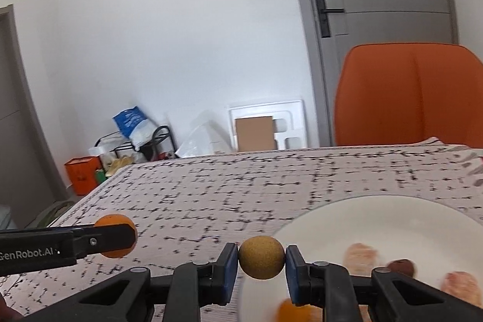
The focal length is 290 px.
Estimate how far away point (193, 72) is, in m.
1.696
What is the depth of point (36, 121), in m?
1.950
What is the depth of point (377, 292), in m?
0.080
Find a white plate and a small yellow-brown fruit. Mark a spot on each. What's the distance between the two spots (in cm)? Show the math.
White plate: pixel (442, 240), depth ≈ 20.4 cm
Small yellow-brown fruit: pixel (260, 254), depth ≈ 12.4 cm
Offset in the image plane ≈ 15.2 cm
Depth offset = 20.4 - 12.4 = 8.0 cm
Straight-line distance = √(offset in the image plane² + depth offset²) = √(15.2² + 8.0²) = 17.2 cm
